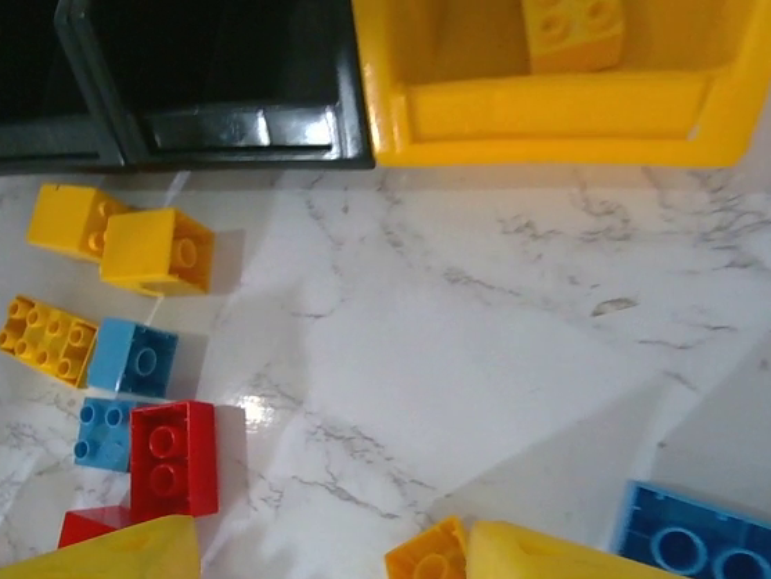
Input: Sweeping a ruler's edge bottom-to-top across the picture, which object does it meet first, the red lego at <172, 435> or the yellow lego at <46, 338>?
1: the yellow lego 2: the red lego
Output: 2
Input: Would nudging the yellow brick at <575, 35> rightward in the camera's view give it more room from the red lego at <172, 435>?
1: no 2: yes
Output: 2
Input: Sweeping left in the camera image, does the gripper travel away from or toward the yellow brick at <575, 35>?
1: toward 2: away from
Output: 2
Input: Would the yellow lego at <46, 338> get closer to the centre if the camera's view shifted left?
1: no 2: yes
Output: 2
